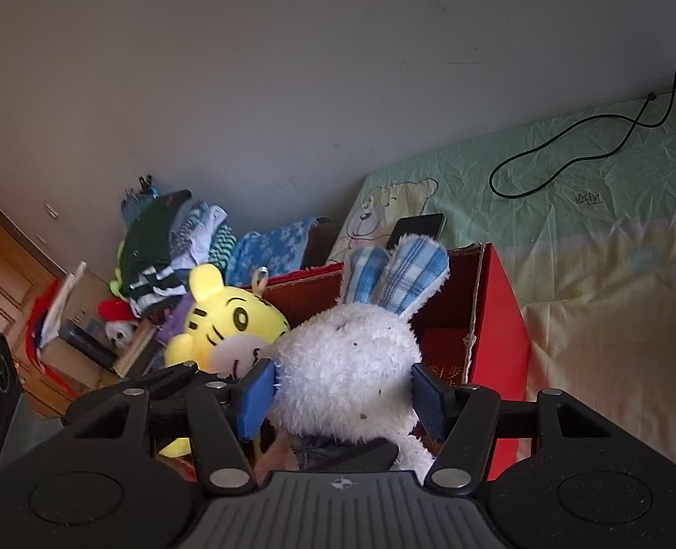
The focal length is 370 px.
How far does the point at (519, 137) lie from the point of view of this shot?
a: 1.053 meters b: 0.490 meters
b: 0.490 meters
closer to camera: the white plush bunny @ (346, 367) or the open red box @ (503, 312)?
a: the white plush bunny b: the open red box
a: the white plush bunny
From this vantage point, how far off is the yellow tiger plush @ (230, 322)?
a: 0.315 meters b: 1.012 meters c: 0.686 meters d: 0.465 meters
a: 0.315 meters
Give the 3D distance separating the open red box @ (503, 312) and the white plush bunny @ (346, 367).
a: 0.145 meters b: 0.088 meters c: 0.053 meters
a: 0.145 meters
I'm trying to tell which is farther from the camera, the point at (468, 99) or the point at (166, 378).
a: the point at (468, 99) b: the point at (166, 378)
a: the point at (468, 99)
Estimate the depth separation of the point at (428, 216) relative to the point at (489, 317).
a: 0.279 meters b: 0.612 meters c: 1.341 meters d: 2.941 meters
a: 0.279 meters
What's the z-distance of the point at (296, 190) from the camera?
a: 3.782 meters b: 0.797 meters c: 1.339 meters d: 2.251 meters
b: 0.797 meters
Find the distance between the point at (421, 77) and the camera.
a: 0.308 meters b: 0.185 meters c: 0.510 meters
c: 0.510 meters
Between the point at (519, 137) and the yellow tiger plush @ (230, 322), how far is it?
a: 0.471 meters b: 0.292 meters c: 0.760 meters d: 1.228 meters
a: 0.471 meters
